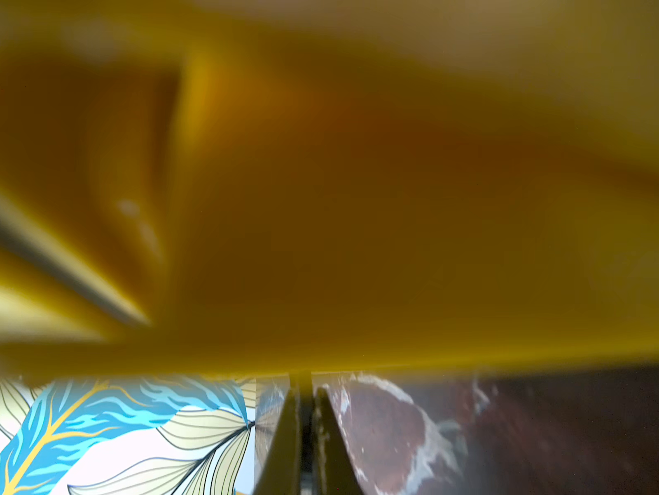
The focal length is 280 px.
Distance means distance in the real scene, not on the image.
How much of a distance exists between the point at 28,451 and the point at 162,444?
230mm

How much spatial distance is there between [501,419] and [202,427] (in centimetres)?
68.2

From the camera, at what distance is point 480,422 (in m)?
0.076

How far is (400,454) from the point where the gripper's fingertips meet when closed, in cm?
4.2

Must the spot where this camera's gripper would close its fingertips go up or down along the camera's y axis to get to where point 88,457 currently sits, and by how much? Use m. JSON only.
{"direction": "down", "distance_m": 0.328}

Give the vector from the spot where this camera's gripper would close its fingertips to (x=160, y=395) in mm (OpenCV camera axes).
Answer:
(-360, 249, 478)

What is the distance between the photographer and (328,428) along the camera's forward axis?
75mm

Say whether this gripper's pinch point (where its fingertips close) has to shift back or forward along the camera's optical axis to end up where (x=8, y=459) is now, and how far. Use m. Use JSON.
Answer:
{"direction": "forward", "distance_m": 0.361}

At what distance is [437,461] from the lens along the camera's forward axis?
8.9 cm

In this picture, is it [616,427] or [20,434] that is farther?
[20,434]

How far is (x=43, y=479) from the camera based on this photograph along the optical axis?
0.465m

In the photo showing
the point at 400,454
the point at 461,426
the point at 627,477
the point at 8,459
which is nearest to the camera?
the point at 627,477

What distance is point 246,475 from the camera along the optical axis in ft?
1.898

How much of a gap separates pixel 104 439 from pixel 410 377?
0.702m

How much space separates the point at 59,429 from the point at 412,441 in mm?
730

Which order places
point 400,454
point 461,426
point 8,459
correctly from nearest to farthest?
1. point 461,426
2. point 400,454
3. point 8,459

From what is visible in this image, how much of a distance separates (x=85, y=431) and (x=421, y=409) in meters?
0.717

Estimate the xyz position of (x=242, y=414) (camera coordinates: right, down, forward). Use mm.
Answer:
(-198, 351, 616)

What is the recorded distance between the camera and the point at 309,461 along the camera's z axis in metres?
0.074

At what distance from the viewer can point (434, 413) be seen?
9.1 cm

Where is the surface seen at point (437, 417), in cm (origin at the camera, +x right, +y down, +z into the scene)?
(3.3, 4.9, 9.0)

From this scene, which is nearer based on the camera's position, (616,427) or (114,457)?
(616,427)

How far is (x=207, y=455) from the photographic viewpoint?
0.567 metres

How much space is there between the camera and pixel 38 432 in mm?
483

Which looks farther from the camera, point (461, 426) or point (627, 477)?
point (461, 426)

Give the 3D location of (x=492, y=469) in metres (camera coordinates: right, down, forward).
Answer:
(0.039, 0.050, 0.072)
